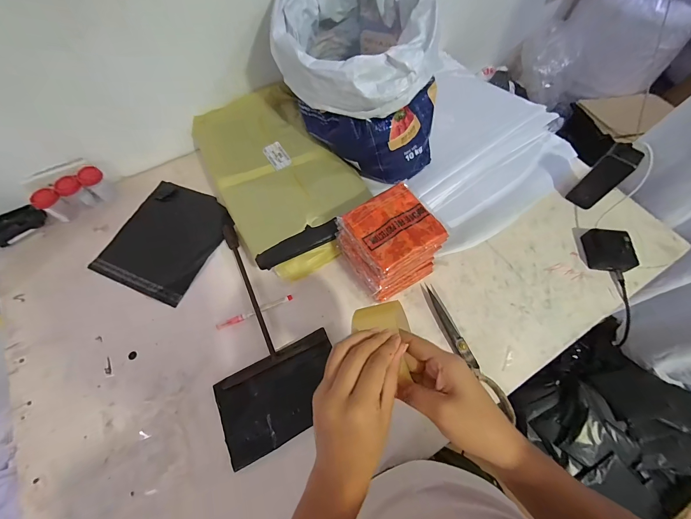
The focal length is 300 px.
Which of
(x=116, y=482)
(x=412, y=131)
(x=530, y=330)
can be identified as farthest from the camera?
(x=412, y=131)

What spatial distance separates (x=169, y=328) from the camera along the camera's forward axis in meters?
0.545

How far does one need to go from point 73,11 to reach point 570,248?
995 millimetres

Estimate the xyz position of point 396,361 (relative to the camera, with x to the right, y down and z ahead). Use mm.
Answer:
(44, 88, 263)

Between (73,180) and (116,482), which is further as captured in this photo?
(73,180)

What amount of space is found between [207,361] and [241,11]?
71.8 centimetres

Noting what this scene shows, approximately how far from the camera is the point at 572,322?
1.862 feet

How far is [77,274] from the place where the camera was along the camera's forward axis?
0.588 meters

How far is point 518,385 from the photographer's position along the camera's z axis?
49.6cm

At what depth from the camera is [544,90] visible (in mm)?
1079

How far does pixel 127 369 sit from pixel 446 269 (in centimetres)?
59.7

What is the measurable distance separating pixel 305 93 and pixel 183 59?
32.6 cm

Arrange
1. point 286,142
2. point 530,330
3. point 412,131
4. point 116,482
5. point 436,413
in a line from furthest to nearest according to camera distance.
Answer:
point 286,142 → point 412,131 → point 530,330 → point 116,482 → point 436,413

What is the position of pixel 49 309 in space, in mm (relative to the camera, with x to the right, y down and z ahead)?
(-544, 93, 557)

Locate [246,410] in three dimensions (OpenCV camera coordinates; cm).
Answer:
(-15.5, 23.7, 47.5)

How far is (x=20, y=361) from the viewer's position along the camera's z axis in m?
0.521

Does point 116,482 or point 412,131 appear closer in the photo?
point 116,482

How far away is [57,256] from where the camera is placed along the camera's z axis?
0.608 meters

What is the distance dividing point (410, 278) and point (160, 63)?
0.662 m

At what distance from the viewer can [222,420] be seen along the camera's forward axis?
47.7 centimetres

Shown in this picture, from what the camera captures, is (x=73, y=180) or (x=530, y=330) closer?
(x=530, y=330)

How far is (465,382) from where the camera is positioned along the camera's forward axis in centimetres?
25.7
